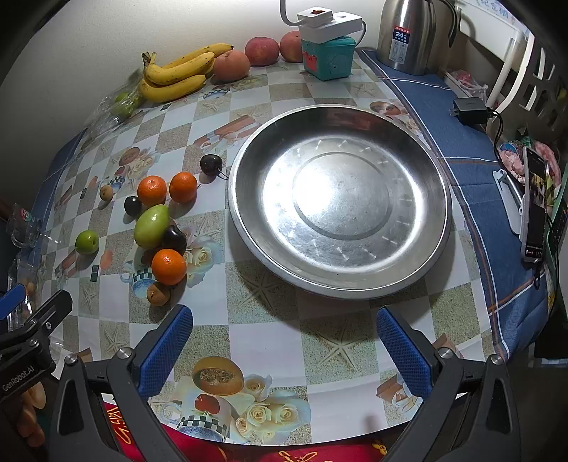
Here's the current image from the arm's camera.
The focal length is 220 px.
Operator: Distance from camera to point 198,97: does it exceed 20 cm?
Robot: Yes.
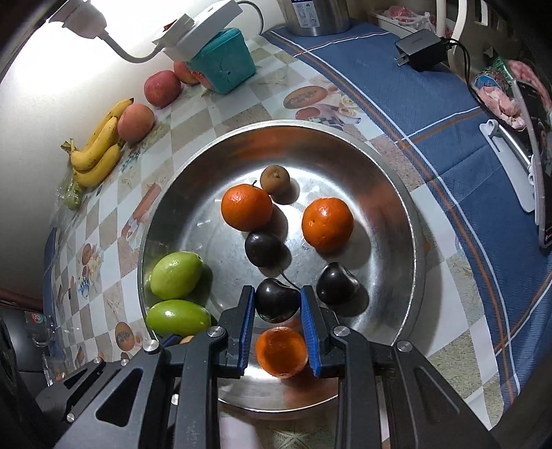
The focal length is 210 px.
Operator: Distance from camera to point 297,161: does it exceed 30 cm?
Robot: No.
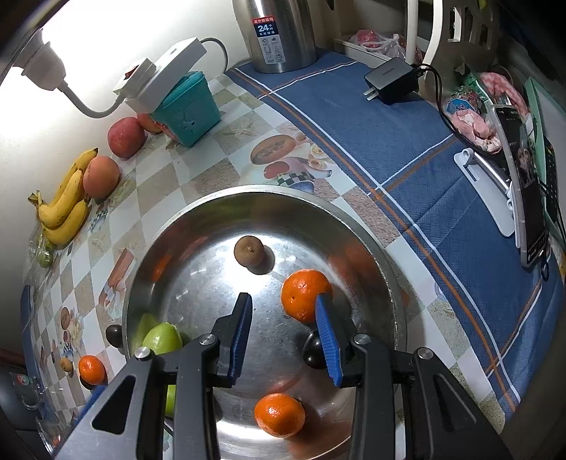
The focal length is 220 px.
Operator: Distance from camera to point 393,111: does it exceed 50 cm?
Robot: No.
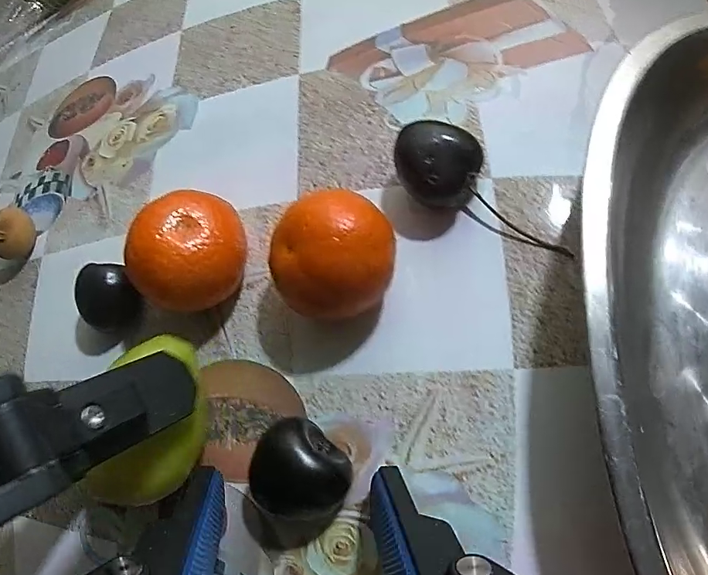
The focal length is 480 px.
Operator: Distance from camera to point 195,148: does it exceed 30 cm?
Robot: No.
